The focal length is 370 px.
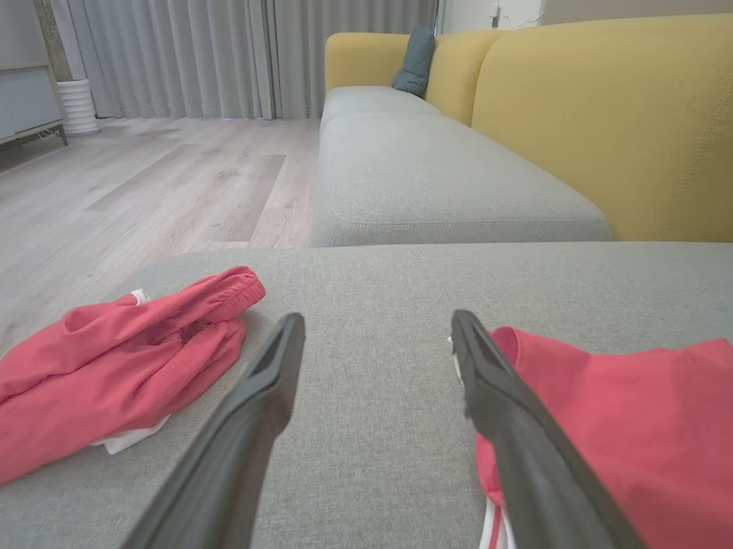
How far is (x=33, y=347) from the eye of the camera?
0.236 m

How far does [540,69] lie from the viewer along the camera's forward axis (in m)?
1.040

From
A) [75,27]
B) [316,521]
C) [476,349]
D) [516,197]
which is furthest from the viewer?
[75,27]

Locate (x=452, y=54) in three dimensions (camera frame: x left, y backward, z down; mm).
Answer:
(-417, -1822, -1068)

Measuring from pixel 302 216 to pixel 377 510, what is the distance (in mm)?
1421

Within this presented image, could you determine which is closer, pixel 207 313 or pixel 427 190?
pixel 207 313

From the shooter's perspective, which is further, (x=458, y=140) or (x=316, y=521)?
(x=458, y=140)

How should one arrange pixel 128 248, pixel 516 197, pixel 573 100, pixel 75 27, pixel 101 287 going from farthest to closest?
pixel 75 27 > pixel 128 248 > pixel 101 287 > pixel 573 100 > pixel 516 197

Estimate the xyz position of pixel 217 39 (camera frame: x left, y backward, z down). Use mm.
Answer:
(1272, -3237, -2012)

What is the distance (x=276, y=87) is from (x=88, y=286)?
9.762 ft

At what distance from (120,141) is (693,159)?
3141 mm

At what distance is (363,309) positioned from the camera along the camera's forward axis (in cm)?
34.5

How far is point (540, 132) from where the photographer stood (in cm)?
102.7

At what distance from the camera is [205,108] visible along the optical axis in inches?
137.82

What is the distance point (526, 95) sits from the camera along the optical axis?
3.676 feet

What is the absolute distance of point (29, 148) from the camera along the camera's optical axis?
2.454 m

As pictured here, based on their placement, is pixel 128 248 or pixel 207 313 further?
pixel 128 248

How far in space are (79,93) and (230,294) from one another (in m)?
3.359

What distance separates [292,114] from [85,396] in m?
3.790

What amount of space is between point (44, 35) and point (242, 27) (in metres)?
1.417

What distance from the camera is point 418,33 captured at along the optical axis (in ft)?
7.352

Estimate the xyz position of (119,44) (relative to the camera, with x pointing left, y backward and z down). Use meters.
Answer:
(2.100, -3.199, -1.962)

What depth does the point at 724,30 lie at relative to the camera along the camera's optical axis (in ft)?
1.811
